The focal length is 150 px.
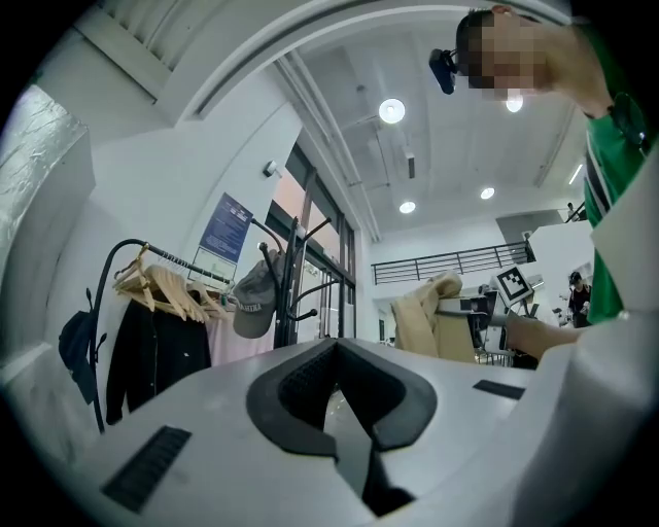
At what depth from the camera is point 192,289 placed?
22.10 inches

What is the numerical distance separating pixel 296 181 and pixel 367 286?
3.45 metres

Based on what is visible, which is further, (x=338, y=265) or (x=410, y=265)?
(x=410, y=265)

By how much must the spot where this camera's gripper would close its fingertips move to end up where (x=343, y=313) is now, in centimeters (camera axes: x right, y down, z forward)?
(24.5, 108.2, 327.3)

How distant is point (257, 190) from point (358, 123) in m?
2.77

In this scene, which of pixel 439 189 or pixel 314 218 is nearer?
pixel 314 218

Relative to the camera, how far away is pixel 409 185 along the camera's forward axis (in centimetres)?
444.7

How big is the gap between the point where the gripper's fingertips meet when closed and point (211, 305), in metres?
0.76

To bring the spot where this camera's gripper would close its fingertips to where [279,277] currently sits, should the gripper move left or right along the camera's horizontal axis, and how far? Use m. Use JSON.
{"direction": "left", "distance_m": 0.174}

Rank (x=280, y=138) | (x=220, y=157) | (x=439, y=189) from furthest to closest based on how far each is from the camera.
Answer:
(x=439, y=189) → (x=280, y=138) → (x=220, y=157)

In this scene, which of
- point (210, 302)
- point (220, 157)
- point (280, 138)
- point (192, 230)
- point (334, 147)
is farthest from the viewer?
point (334, 147)

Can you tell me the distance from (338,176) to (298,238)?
223.8 centimetres

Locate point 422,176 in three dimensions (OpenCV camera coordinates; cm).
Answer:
(284.2, -272.0, 411.7)

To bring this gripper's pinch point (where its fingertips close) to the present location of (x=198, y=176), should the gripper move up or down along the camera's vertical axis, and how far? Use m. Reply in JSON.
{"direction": "up", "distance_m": 0.634}

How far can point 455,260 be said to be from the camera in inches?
172.65

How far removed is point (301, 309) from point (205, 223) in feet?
5.42

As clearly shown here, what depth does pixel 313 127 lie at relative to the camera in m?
2.37

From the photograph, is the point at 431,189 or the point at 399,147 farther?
the point at 431,189

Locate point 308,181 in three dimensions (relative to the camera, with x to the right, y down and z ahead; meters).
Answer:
(-0.476, -1.639, 2.904)

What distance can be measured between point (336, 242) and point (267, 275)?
3.46 meters

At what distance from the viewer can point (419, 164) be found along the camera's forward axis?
3.73 m

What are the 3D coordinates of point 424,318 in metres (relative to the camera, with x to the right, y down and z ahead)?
(0.169, 0.102, 0.250)

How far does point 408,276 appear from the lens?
500.8 cm

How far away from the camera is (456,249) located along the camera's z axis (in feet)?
14.68

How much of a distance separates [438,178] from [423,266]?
2.98 metres

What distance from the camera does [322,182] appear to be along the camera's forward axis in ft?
11.46

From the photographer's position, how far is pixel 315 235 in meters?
2.84
